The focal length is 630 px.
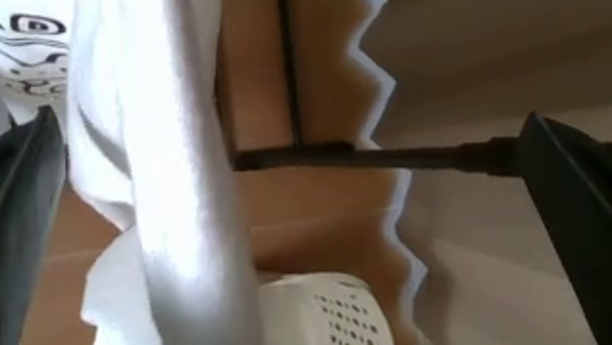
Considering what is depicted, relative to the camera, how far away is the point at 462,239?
112.5 centimetres

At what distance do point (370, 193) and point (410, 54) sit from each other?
29.2cm

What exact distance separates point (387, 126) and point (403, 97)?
0.274ft

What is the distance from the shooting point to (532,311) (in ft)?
3.218

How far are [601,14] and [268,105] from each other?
618 mm

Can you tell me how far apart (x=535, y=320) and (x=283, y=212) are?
496mm

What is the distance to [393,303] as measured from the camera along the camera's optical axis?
1321 millimetres

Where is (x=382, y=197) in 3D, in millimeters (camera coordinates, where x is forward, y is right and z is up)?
(1302, 155, -53)

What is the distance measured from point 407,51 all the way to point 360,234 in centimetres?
38.4

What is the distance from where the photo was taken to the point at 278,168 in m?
1.229

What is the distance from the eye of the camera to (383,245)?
1307mm

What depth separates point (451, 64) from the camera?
3.717 ft

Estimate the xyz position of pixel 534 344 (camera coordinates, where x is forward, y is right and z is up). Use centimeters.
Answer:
(98.5, 34.8, -26.4)

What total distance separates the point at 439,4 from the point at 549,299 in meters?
0.542

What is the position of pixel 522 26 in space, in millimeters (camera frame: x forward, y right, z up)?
(949, 320, 217)

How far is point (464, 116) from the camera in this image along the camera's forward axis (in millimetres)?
1113

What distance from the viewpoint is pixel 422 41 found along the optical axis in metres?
1.215

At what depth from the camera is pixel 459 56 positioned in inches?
43.74
